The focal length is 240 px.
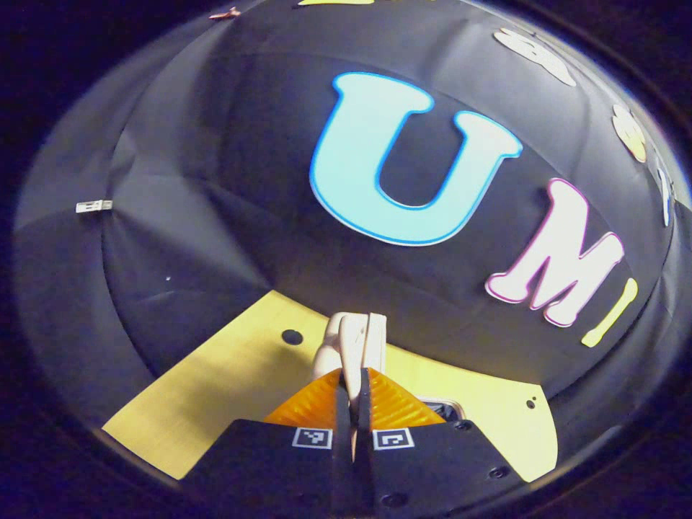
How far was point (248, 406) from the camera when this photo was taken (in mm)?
321

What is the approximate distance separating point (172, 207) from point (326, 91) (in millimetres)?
439

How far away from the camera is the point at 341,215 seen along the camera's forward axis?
418mm

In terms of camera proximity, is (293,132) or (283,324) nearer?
(293,132)

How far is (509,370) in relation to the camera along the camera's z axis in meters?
0.502

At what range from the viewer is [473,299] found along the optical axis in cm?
43.5

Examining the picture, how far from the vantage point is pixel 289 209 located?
17.66 inches

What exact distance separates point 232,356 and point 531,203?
68.6cm

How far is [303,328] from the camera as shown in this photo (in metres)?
0.576

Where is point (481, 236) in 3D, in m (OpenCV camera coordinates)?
(0.244, -0.050, 0.372)

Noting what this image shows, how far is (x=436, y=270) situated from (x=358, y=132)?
0.322 metres

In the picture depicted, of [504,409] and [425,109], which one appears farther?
[504,409]

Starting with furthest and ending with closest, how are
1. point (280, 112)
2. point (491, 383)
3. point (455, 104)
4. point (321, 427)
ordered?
point (491, 383)
point (280, 112)
point (455, 104)
point (321, 427)

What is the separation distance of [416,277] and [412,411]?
386 mm

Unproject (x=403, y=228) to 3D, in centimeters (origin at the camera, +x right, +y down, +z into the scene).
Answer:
(10.0, -6.3, 39.9)

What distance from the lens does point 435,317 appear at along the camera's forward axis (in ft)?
1.588

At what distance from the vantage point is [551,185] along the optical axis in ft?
0.924

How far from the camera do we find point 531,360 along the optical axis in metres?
0.462

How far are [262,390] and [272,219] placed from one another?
0.398 meters

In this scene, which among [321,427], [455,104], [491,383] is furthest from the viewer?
[491,383]

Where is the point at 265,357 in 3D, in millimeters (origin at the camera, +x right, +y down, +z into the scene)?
(-180, 241, 451)

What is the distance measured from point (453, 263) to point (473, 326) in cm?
20.2

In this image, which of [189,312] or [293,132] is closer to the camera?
[293,132]
